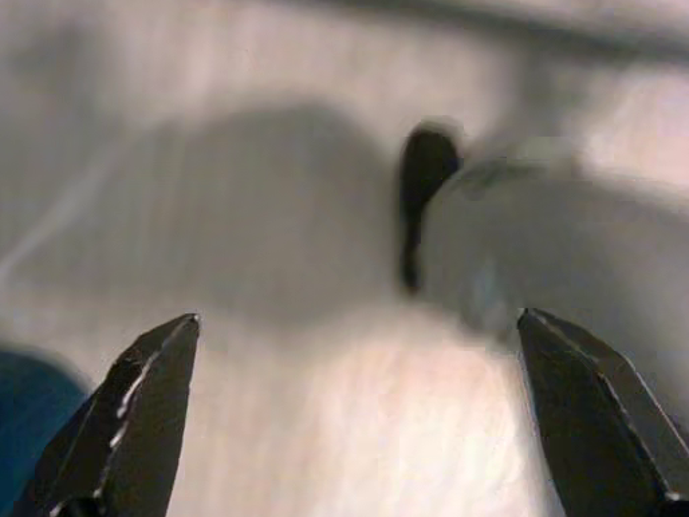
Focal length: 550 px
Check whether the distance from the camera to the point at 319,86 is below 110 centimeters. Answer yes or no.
Yes.

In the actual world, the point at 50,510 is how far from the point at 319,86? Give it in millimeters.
That's roughly 552 millimeters.

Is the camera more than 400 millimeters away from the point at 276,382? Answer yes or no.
Yes.

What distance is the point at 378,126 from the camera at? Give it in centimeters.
The point at 378,126 sits about 58.3 centimeters away.

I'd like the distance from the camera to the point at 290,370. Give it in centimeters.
69.3 centimeters, roughly.

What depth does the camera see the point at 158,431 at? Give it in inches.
Depth: 3.5 inches.

